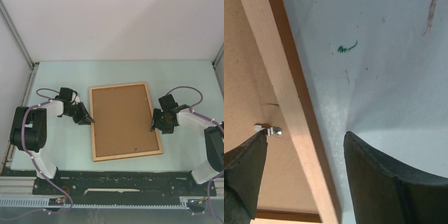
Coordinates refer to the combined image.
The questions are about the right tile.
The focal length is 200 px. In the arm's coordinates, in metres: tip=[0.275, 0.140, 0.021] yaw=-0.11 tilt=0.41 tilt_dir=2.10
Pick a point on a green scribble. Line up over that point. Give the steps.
Green scribble: at (347, 47)
Going straight down, the gripper lands at: (304, 134)
Gap right in the image ≈ 0.023 m
Gap up in the image ≈ 0.062 m
Image right, in the arm's axes = (cos(yaw), sin(yaw)) = (cos(-0.11), sin(-0.11)) = (0.994, -0.110)
Image up, in the arm's axes = (-sin(yaw), cos(yaw)) = (0.110, 0.994)
Move = gap right × image right + gap up × image up = 0.023 × (0.994, -0.110) + 0.062 × (0.110, 0.994) = (0.030, 0.059) m
Goal = tip + move = (0.275, 0.140) + (0.030, 0.059) = (0.305, 0.199) m
Distance to move = √(0.030² + 0.059²) = 0.066 m
Lined up already (within 0.02 m)? 0.066 ≥ 0.02, so no
